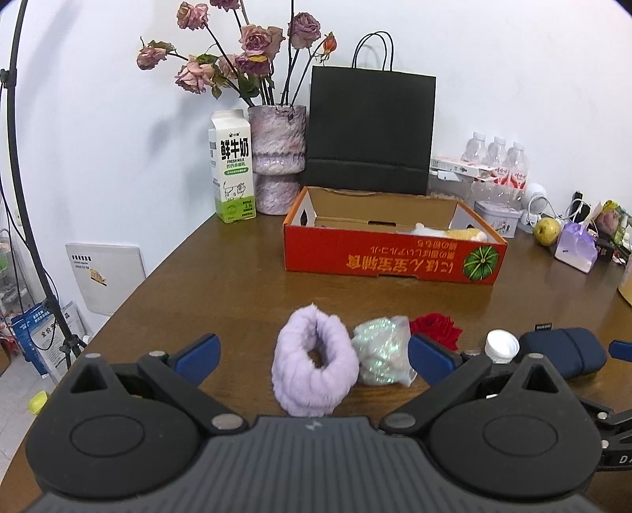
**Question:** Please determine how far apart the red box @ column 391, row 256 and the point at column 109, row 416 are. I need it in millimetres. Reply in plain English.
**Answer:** The segment joining the red box @ column 391, row 256 and the point at column 109, row 416 has a length of 379 millimetres.

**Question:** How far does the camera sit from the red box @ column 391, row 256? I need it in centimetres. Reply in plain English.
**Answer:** The range from the camera to the red box @ column 391, row 256 is 39.4 centimetres.

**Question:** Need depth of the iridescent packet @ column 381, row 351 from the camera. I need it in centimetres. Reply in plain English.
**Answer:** From the lens, the iridescent packet @ column 381, row 351 is about 21.8 centimetres away.

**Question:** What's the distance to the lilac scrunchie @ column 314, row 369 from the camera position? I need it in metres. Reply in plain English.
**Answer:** The camera is separated from the lilac scrunchie @ column 314, row 369 by 0.201 metres.

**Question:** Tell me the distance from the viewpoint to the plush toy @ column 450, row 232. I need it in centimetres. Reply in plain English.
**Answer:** The camera is separated from the plush toy @ column 450, row 232 by 40.9 centimetres.

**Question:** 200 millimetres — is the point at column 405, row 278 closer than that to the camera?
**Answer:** No

